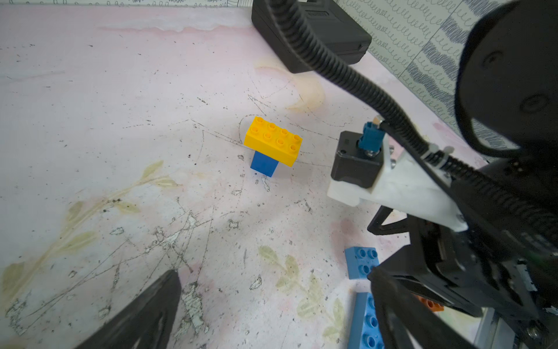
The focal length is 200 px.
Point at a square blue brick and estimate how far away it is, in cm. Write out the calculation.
Pixel: (361, 257)
Edges: (347, 264), (378, 259)
Size in the image = √((378 − 347)² + (264 − 259)²) = 31 px
Physical size ≈ 3.7 cm
Distance from the camera = focal length × physical size ÷ size in the image = 200 × 3.7 ÷ 31 = 23.9 cm
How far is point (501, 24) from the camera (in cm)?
8.2
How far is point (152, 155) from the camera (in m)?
0.238
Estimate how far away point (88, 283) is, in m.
0.168
